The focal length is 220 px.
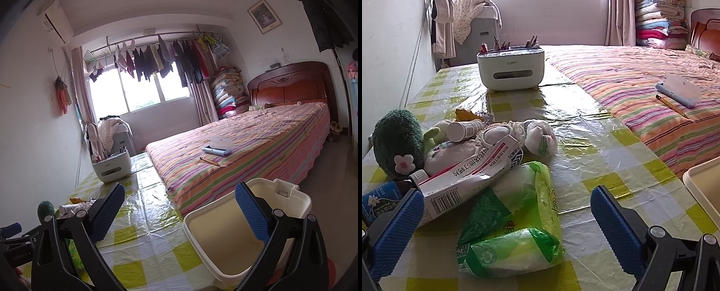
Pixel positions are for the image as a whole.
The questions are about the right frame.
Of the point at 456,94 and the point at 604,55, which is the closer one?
the point at 456,94

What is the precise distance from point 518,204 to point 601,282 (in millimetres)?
126

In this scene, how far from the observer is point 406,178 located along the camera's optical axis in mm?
251

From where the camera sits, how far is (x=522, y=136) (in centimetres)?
31.1

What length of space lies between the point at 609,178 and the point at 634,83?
1.645 ft

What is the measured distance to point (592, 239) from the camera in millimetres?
218

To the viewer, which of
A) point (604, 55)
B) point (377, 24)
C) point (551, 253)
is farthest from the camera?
point (604, 55)

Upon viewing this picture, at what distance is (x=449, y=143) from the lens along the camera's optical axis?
29.5cm

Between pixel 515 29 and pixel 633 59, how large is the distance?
1.898 m

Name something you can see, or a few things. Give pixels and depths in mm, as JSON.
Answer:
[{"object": "blue bottle", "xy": [378, 201], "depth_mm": 202}, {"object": "white bottle", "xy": [466, 130], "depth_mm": 295}, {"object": "dark green plush toy", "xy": [399, 143], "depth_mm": 256}, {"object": "white tissue holder", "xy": [511, 70], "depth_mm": 581}]

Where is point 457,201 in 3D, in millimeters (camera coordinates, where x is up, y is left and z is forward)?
(-61, 86, 209)

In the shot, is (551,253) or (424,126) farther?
(424,126)

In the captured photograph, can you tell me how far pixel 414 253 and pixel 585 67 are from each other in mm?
914

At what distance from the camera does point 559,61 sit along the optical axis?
1043mm

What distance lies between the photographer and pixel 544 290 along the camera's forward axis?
0.169 meters

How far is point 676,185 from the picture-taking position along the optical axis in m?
0.279

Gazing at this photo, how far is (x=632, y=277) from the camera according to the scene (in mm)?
173

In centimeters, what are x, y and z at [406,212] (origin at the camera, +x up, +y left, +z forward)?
(-3.3, 6.2, 8.3)
